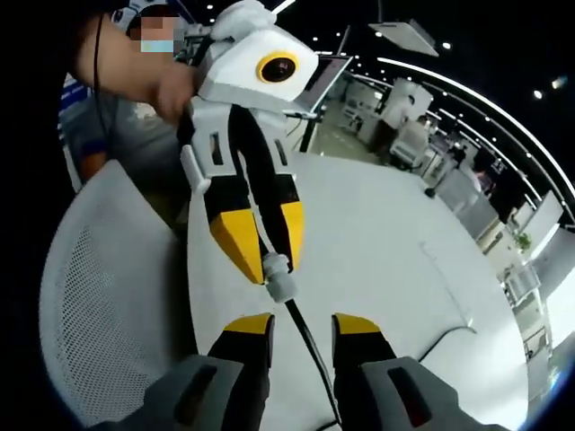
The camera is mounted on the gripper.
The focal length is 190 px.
distance from camera to the surface at 285,338: 9.0 in
measured depth of the surface at 319,193: 19.6 in
camera depth of the surface at 223,307: 9.2 in
true distance the surface at 285,338 to the surface at 223,307: 3.8 in
viewer distance to the surface at 451,240: 22.8 in
depth of the surface at 234,282: 10.5 in
